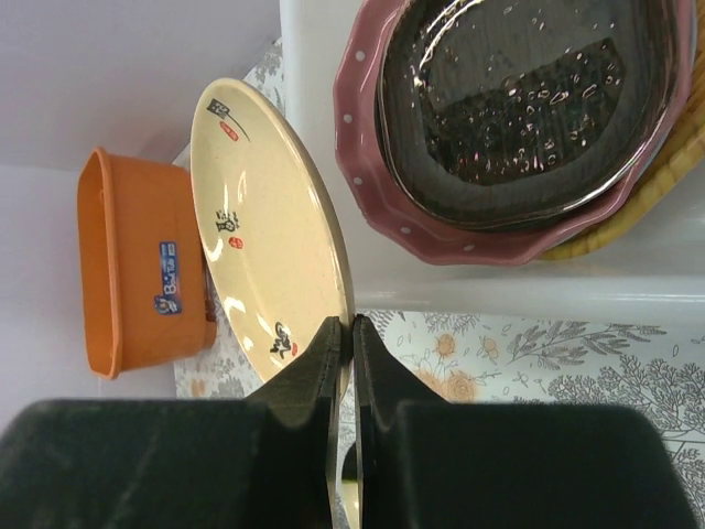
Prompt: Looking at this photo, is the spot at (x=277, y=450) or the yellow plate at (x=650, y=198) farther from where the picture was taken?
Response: It's the yellow plate at (x=650, y=198).

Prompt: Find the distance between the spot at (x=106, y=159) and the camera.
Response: 0.666m from the camera.

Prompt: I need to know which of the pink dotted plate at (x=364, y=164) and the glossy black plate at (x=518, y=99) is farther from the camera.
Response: That would be the pink dotted plate.

